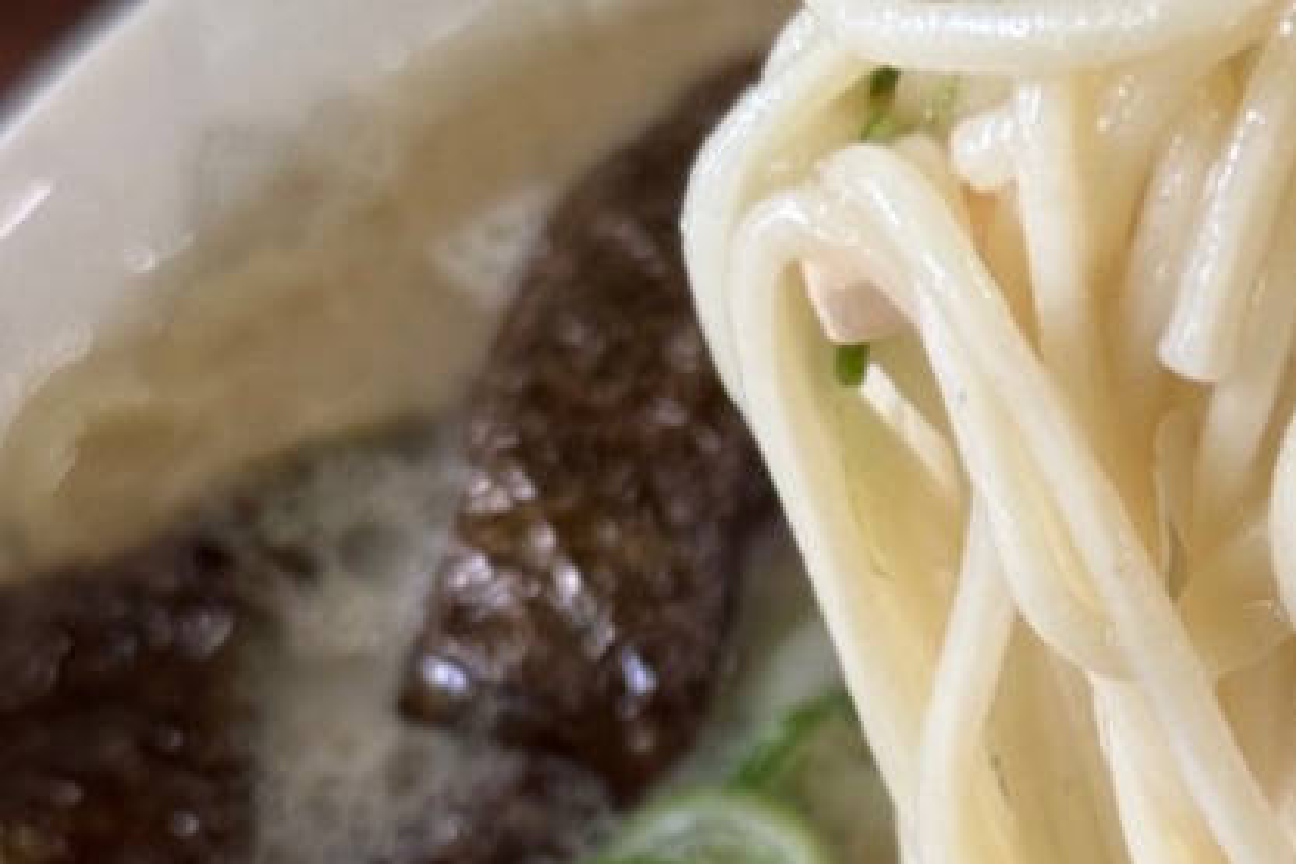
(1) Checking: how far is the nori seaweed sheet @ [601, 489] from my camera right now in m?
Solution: 0.316 meters
